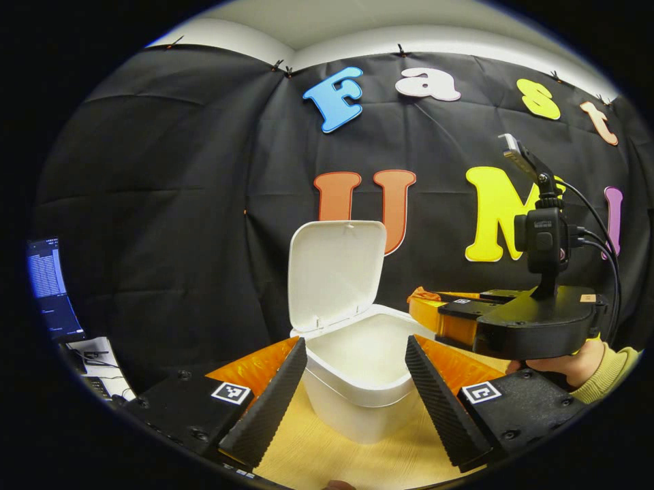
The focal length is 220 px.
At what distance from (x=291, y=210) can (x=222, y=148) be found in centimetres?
34.5

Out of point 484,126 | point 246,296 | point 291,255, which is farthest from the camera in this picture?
point 246,296

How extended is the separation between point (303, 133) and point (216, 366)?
3.267 ft

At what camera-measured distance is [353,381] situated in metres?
0.181

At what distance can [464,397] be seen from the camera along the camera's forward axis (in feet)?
0.169

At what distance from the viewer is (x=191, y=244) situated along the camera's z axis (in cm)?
56.1

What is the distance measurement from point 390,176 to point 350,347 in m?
0.505

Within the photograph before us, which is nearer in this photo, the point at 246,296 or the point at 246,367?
the point at 246,367

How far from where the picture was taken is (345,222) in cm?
29.8

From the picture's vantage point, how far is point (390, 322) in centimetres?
36.4

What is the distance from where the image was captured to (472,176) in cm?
46.1

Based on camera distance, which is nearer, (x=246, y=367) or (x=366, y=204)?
(x=246, y=367)

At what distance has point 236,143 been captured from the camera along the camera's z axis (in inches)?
24.75

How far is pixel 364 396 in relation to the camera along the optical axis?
0.558 feet

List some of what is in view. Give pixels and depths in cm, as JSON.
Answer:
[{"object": "white bin", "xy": [363, 398], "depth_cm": 17.1}]

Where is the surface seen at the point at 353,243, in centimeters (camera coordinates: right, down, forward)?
(4.0, -0.3, 32.1)

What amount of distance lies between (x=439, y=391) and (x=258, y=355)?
0.102 meters

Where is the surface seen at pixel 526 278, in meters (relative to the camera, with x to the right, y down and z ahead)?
(0.542, 0.104, 0.406)
